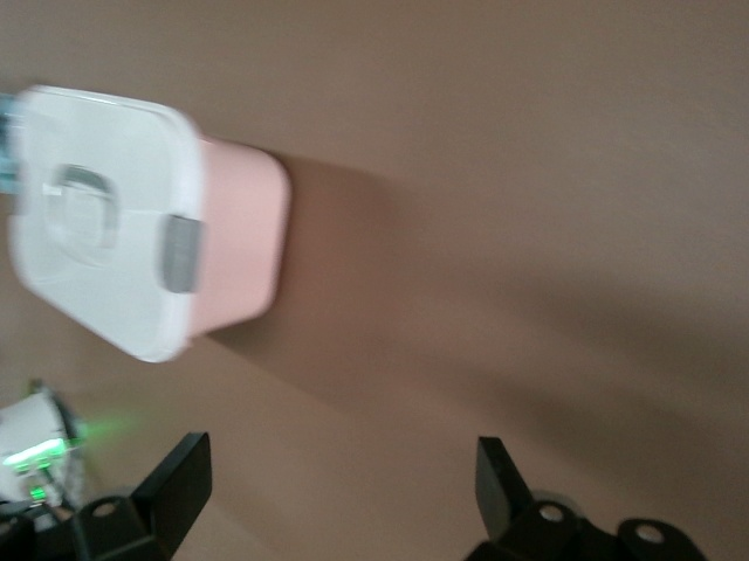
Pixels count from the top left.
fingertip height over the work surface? 26.5 cm
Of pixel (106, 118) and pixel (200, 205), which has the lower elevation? Pixel (200, 205)
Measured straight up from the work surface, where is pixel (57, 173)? 17.3 cm
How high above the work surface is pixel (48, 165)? 17.5 cm
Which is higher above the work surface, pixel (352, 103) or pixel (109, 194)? Pixel (109, 194)
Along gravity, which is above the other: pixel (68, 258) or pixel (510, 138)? Pixel (68, 258)
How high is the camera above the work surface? 39.1 cm
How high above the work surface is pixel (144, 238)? 16.7 cm
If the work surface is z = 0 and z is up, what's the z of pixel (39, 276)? 17.3 cm
